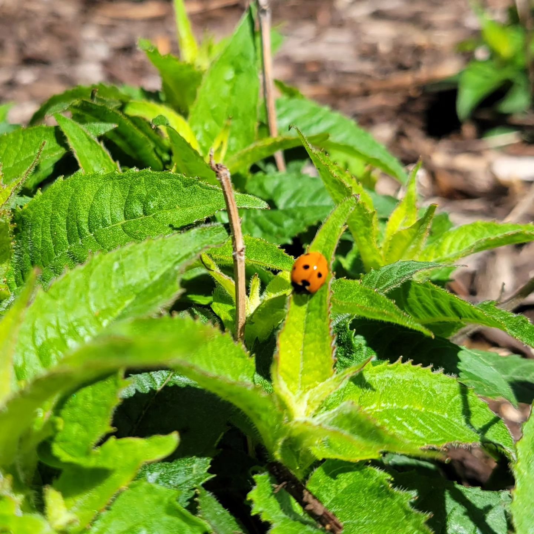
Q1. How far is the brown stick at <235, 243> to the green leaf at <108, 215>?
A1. It comes to 3.4 centimeters.

